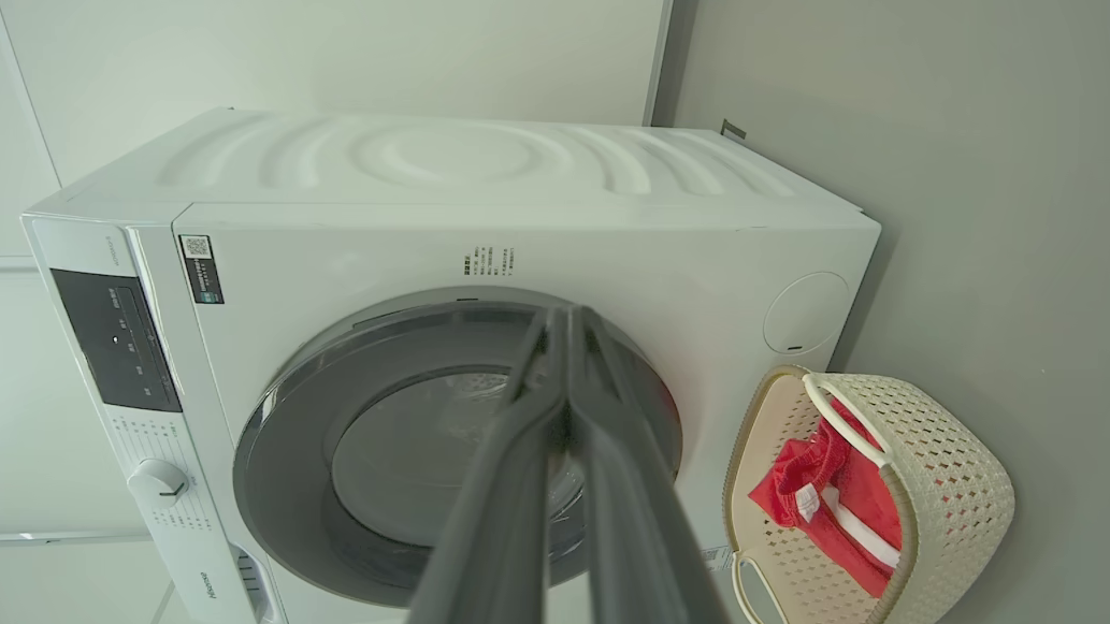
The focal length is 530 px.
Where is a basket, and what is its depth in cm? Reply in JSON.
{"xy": [941, 472], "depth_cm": 41.0}
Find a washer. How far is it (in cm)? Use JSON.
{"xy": [306, 265], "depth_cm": 45.1}
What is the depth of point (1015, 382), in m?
0.428
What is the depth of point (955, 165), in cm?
46.1
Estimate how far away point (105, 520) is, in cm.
129.1
